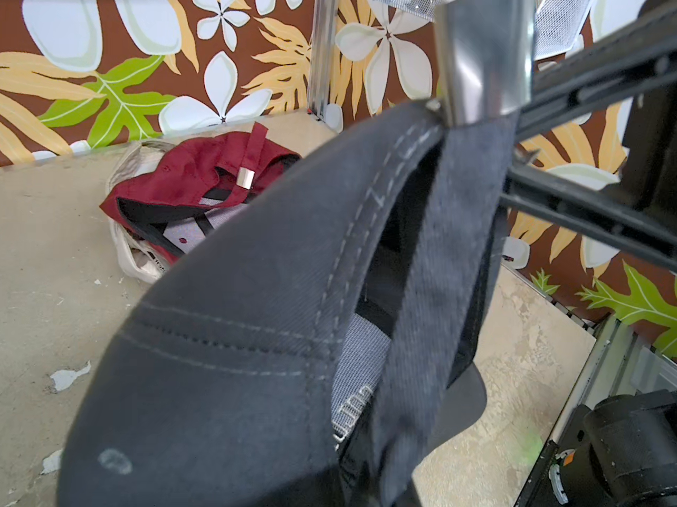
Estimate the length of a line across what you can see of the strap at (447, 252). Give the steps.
True size ≈ 7.8 cm
Opposite edges: (379, 494), (485, 121)
Size in pixels = √((485 − 379)² + (494 − 121)²) = 388 px
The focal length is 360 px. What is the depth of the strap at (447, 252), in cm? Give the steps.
Distance = focal length × true size ÷ size in pixels = 360 × 7.8 ÷ 388 = 7.2 cm
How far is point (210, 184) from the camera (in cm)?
42.4
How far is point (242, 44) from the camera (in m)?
0.643
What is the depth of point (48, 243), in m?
0.416
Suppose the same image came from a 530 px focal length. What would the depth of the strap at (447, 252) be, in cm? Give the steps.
Distance = focal length × true size ÷ size in pixels = 530 × 7.8 ÷ 388 = 10.7 cm
